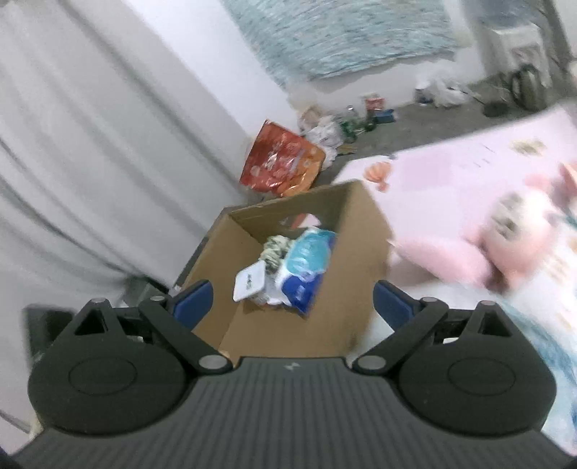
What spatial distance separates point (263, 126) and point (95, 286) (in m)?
1.324

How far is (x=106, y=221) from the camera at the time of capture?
45.19 inches

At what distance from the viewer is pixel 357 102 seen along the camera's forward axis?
167.7 centimetres

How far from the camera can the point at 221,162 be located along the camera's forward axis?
1703 millimetres

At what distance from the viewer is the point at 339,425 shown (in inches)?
1.54

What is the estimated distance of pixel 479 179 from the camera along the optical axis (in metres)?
0.354

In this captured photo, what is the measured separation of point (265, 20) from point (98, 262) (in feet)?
5.848

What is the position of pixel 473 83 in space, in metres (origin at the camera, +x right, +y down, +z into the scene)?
(1.124, -0.872, 1.207)

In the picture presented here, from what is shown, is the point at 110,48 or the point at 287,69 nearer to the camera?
the point at 110,48

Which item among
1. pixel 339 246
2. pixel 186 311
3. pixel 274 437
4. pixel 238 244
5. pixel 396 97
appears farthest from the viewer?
pixel 396 97

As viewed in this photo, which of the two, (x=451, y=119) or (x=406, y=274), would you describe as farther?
(x=451, y=119)

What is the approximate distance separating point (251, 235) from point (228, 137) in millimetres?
1164

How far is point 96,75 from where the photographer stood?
1044 millimetres

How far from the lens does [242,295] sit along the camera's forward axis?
0.428 metres

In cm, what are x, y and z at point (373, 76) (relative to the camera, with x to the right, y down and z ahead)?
(52.4, -95.1, 147.8)

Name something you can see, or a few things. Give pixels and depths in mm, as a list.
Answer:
- blue patterned cloth (342,31): 1306 mm
- pink sheet (479,159): 379 mm
- red snack bag (282,163): 1576 mm

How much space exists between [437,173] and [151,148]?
145.4cm

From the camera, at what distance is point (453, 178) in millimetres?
397
